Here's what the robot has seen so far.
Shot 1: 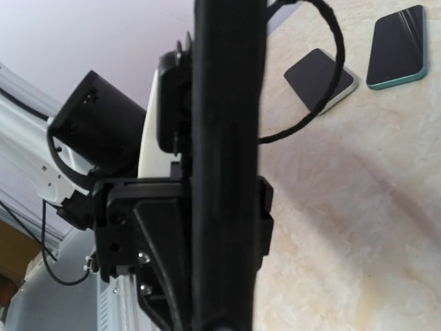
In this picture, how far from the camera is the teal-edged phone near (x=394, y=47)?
39.3 cm
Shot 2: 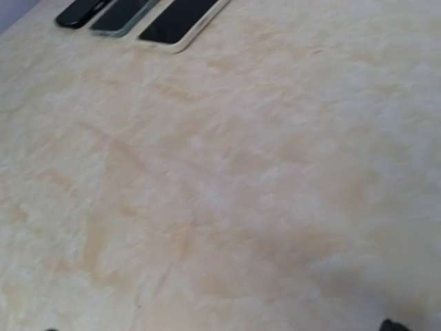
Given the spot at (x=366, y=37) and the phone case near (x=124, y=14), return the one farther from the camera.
The phone case near (x=124, y=14)
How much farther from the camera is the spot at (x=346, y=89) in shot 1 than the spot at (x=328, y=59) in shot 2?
8.5 cm
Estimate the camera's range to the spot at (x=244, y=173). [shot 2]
28.1 cm
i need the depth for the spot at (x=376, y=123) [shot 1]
35.8 cm
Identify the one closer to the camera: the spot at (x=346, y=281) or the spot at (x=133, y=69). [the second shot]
The spot at (x=346, y=281)
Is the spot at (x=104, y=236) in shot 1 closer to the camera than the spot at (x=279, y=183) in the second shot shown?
Yes
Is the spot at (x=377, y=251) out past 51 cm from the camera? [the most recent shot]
No
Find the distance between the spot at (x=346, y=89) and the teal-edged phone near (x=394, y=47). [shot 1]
8.2 cm
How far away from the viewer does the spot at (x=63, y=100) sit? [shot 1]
69.2 cm
